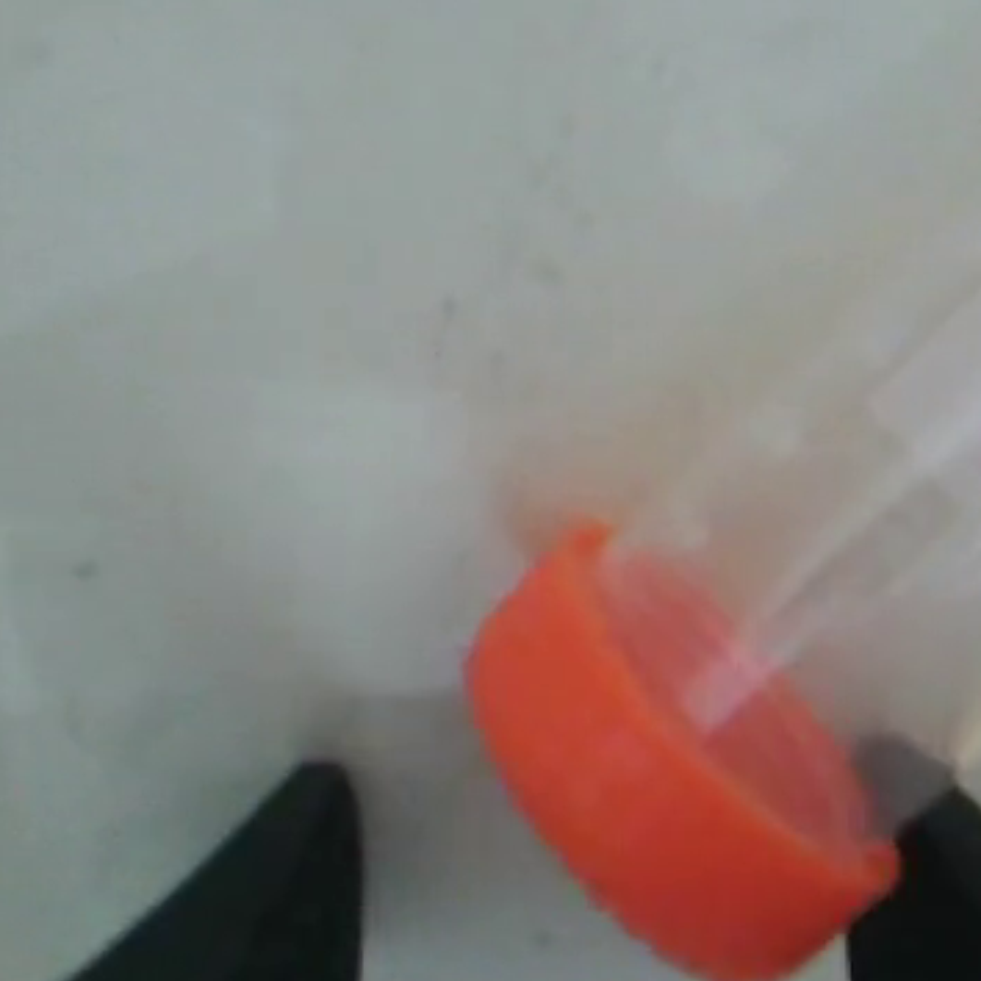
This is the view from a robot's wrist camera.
For a straight-on approach to the orange cap at x=658, y=813, what lateral and vertical repositioning does the gripper need first?
a: right: 0.003 m / down: 0.022 m b: right: 0.003 m / up: 0.022 m
Answer:
b
Range to the orange cap at x=658, y=813?
a: 0.088 m b: 0.182 m
Answer:
a
